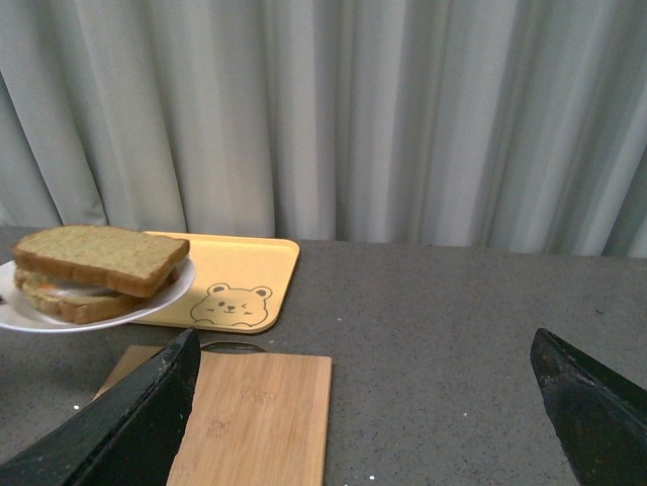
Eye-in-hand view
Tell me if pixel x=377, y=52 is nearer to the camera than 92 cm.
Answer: Yes.
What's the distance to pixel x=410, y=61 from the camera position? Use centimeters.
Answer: Looks like 58 cm.
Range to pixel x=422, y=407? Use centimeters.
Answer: 41 cm from the camera.
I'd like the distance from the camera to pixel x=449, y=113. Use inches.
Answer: Maybe 25 in.
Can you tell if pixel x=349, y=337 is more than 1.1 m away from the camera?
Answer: No.
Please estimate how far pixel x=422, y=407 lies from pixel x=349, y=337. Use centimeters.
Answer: ~13 cm
